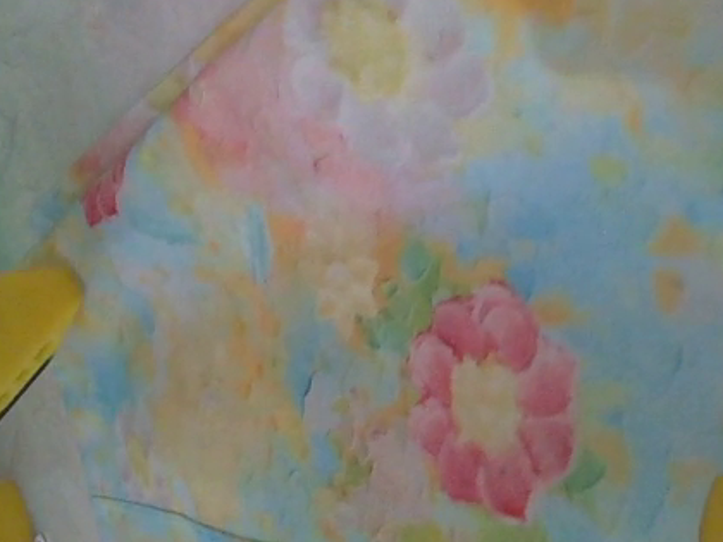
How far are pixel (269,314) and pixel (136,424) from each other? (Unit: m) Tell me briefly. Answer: The segment joining pixel (269,314) and pixel (136,424) has a length of 0.133 m.
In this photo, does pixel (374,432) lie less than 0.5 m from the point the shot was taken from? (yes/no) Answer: Yes.
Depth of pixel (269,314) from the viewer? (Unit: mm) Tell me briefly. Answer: Relative to the camera, pixel (269,314) sits at a depth of 214 mm.
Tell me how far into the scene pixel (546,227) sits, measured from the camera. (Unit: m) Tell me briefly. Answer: Seen from the camera, pixel (546,227) lies at a depth of 0.138 m.
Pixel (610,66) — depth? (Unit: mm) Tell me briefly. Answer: Measured from the camera, pixel (610,66) is 121 mm away.
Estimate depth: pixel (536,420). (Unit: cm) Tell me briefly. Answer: The camera sees pixel (536,420) at a depth of 15.1 cm.
